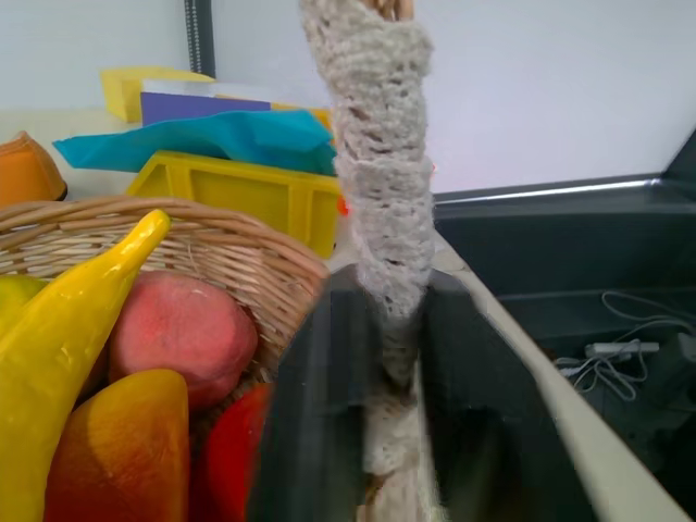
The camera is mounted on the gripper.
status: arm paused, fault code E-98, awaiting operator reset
In terms of distance from the camera, by what margin does the spot at pixel (138, 288) exceed the spot at pixel (46, 435)? 6.2 cm.
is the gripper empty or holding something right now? holding something
Measure how far the pink round fruit at (178, 338) and the red-to-yellow mango at (110, 445) are from each other. 5.8 cm.
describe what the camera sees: A dark gripper holds something wrapped in off-white knit mesh beside a wicker basket of fruit, with a yellow bin behind and white cables off to the right.
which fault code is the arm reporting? E-98
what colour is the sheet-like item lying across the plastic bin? teal blue
